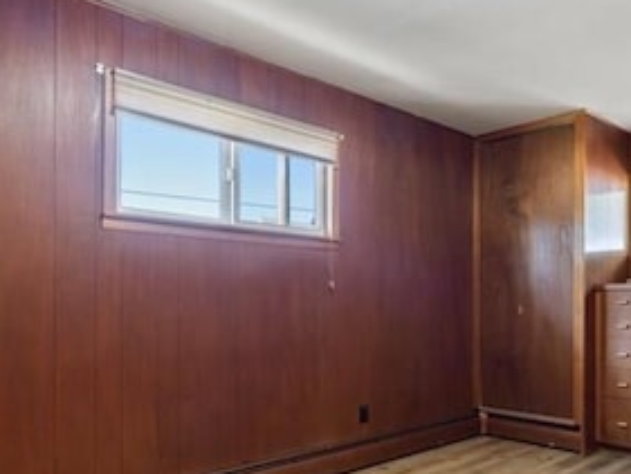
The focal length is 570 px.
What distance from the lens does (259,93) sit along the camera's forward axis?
3324mm

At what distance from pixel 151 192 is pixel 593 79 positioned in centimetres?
245

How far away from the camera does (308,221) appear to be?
3.52 meters

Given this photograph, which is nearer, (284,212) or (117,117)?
(117,117)

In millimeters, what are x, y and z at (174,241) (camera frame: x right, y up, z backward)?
(-617, -46, -2985)

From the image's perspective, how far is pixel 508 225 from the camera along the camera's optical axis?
4.07 m

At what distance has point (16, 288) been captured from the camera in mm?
2585

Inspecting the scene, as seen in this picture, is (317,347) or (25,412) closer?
(25,412)

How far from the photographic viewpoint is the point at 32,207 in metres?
2.65

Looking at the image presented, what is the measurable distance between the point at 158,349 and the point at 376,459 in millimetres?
1474

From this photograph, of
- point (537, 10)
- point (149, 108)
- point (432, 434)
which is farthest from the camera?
point (432, 434)

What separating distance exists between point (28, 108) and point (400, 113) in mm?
2137

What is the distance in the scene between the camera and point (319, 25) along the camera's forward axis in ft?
9.47

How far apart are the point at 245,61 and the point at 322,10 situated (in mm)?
690

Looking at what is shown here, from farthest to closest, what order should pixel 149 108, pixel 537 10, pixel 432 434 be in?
pixel 432 434
pixel 149 108
pixel 537 10

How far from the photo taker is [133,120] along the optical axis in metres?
2.98

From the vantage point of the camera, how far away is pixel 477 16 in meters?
2.63

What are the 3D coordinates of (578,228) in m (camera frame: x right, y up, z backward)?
(1.77, 0.07, -3.56)

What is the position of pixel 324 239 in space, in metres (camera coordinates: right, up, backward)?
(0.09, -0.03, -3.50)

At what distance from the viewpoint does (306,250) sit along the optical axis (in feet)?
11.2

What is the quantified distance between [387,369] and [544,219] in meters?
1.53

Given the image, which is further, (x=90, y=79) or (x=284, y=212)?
(x=284, y=212)

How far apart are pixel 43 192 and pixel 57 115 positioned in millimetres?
322
